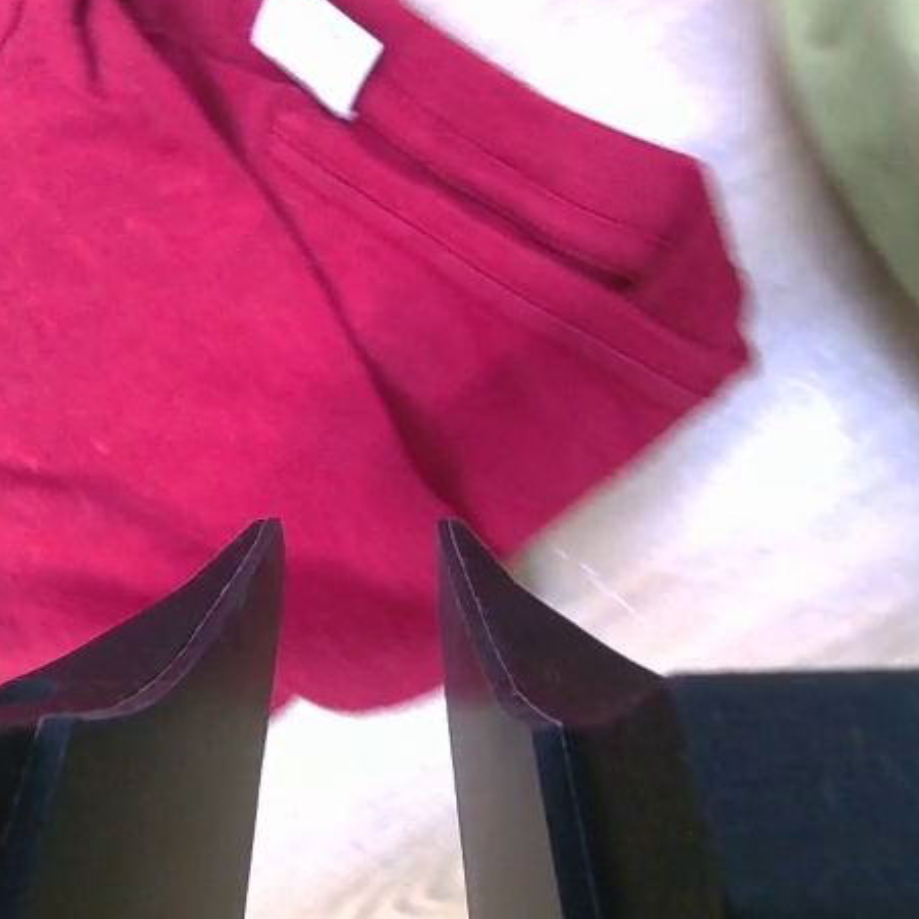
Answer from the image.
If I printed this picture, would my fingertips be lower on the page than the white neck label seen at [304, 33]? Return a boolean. True.
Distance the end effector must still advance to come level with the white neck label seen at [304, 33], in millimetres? 104 millimetres.
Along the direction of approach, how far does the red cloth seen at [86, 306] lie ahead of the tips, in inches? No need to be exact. 3 inches.
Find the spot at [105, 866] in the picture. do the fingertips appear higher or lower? Higher.
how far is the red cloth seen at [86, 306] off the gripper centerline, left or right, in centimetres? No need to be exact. Left: 7 centimetres.
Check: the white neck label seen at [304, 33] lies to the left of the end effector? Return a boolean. True
